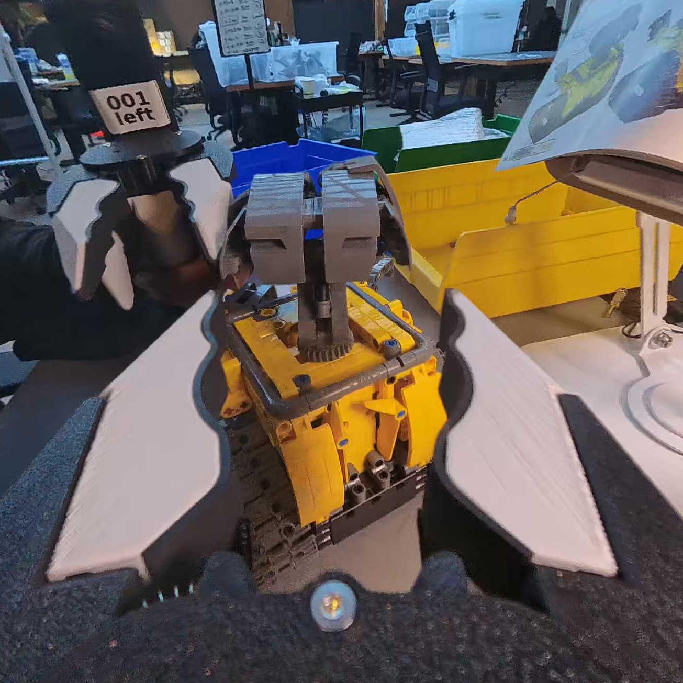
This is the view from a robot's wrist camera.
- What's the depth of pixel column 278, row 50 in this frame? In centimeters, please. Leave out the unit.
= 260.7
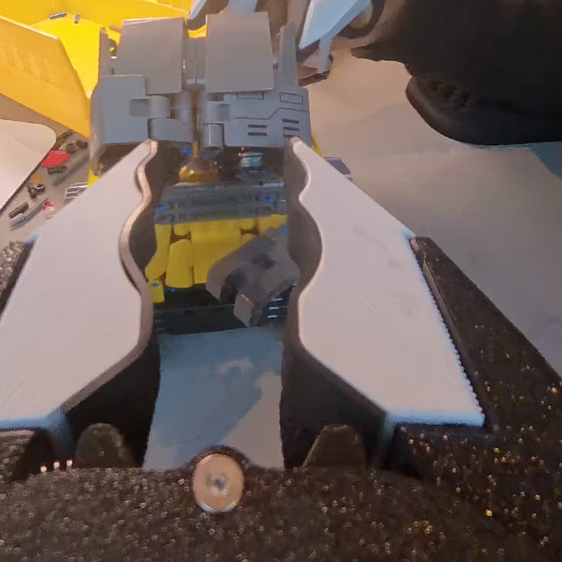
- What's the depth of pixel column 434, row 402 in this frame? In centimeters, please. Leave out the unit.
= 7.2
